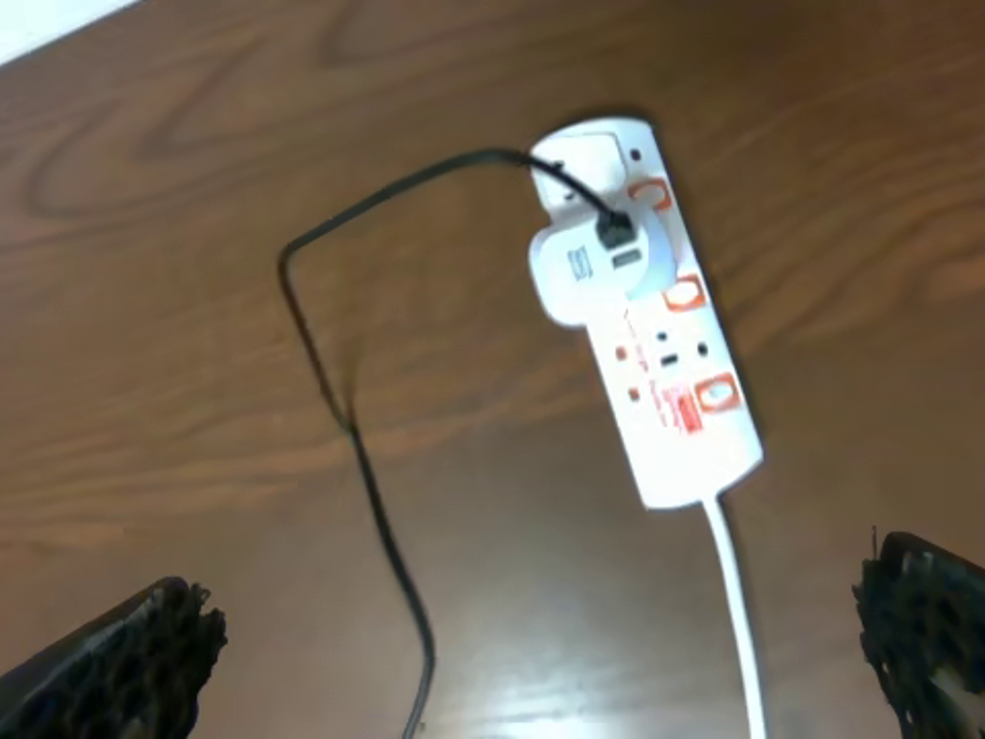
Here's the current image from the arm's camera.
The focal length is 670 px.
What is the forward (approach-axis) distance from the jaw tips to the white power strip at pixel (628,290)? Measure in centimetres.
22.8 centimeters

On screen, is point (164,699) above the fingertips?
no

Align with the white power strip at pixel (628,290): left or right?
right

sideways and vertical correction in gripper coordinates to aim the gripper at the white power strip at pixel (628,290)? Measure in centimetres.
5.4 centimeters right, 2.7 centimeters down

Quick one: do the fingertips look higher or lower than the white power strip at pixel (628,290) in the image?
lower

